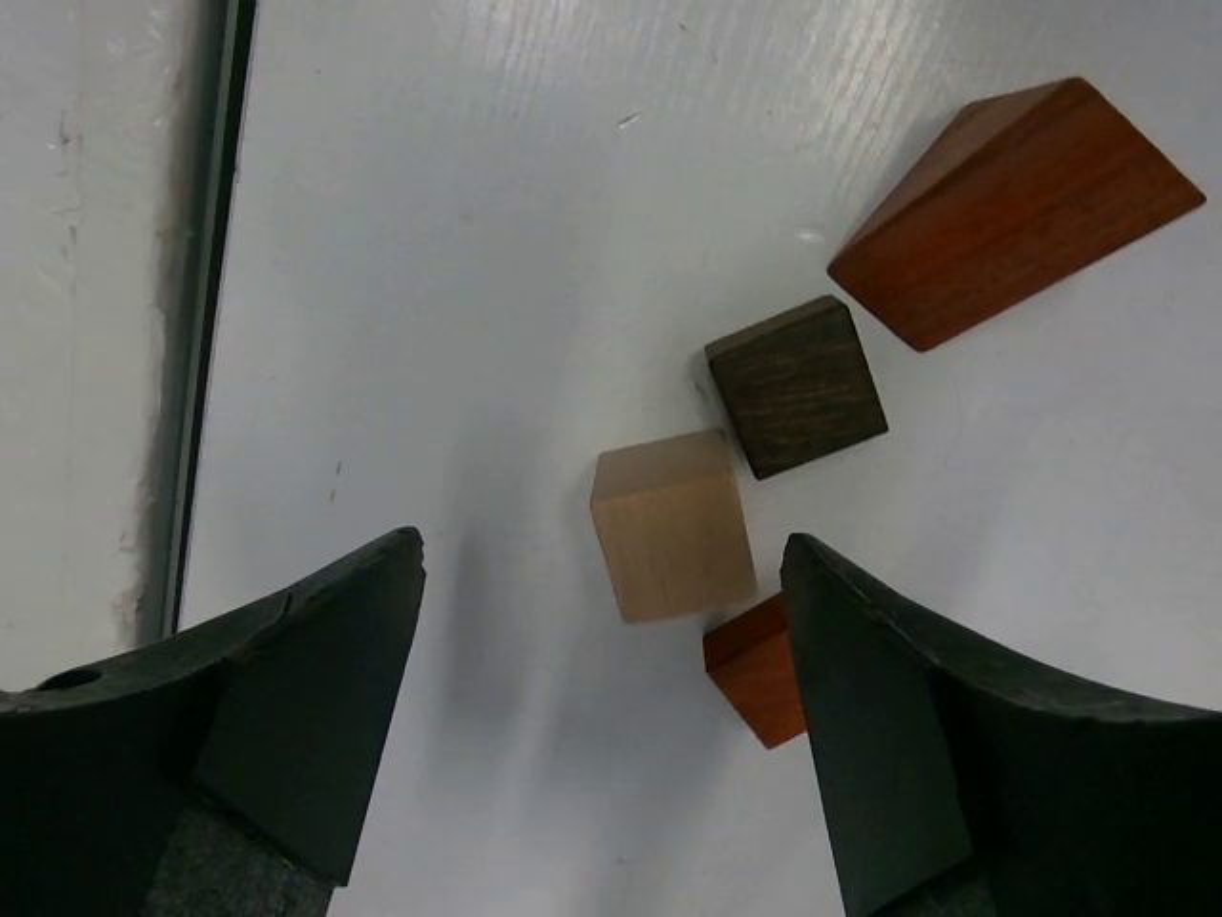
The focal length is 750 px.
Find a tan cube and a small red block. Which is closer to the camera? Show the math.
Tan cube: pixel (669, 522), depth ≈ 15.0 cm
Small red block: pixel (755, 669), depth ≈ 17.9 cm
Depths: 15.0 < 17.9
Closer to the camera: tan cube
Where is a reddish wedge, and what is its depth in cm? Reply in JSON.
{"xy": [1012, 211], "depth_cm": 12.8}
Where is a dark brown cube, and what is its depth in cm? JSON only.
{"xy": [797, 384], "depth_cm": 15.5}
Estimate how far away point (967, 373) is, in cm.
16.6
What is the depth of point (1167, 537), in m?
0.178
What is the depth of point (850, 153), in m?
0.152
